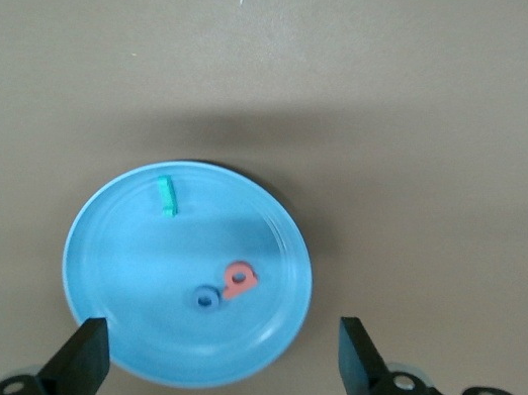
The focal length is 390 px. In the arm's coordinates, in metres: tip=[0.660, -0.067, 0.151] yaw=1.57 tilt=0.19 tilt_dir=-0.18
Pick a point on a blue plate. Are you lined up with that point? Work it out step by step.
Blue plate: pixel (125, 265)
Going straight down, the gripper lands at: (242, 205)
Gap right in the picture ~ -0.100 m
Gap up in the picture ~ -0.053 m
Picture right, in the arm's axes = (cos(yaw), sin(yaw)) = (cos(1.57), sin(1.57)) = (0.001, 1.000)
Picture up, in the arm's axes = (-sin(yaw), cos(yaw)) = (-1.000, 0.001)
Move = gap right * picture right + gap up * picture up = -0.100 * (0.001, 1.000) + (-0.053) * (-1.000, 0.001) = (0.053, -0.100) m
Target = tip + move = (0.660, -0.067) + (0.053, -0.100) = (0.713, -0.167) m
Length of the move = sqrt(0.053**2 + (-0.100)**2) = 0.113 m
Lined up (within 0.02 m)? 0.113 >= 0.02, so no
